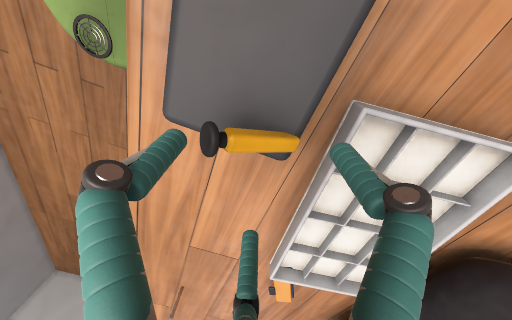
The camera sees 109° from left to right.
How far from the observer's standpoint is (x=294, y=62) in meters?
0.157

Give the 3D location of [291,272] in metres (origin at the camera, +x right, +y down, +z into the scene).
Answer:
(0.087, 0.277, 0.455)

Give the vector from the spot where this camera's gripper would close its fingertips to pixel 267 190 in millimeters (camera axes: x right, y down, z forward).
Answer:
(22, 43, 222)

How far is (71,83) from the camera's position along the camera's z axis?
1024mm

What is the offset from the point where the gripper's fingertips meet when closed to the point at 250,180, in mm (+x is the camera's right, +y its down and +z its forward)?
(-10, 23, 212)

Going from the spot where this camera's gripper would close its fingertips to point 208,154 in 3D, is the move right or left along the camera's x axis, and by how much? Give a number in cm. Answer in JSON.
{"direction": "left", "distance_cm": 3.6}

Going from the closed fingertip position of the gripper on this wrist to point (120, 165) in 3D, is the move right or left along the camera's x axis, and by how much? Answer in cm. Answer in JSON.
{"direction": "left", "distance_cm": 5.0}

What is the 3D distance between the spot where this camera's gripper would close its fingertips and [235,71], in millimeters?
101

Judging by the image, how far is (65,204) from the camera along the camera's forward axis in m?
1.568

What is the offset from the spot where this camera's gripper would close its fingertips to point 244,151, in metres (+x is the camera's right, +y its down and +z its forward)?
(-0.010, -0.022, 0.031)

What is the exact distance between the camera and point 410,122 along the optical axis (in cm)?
22.3

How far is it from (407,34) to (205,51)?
0.758 ft

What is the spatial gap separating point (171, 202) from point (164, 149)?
33.9 cm

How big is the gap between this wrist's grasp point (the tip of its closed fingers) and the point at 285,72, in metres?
0.100

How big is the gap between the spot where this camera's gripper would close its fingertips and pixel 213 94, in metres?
0.099

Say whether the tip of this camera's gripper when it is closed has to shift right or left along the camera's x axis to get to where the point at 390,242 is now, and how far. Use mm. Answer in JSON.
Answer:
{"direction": "right", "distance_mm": 42}

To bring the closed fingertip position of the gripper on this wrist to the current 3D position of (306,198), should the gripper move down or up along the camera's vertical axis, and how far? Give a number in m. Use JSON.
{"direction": "down", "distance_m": 0.054}

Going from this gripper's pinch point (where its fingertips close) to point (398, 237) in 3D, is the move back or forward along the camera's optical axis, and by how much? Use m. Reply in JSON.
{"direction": "back", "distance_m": 0.071}

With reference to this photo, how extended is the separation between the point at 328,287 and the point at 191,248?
0.350m

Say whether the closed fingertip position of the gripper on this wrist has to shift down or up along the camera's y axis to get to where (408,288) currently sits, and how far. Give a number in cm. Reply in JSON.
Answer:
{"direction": "down", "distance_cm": 1.9}
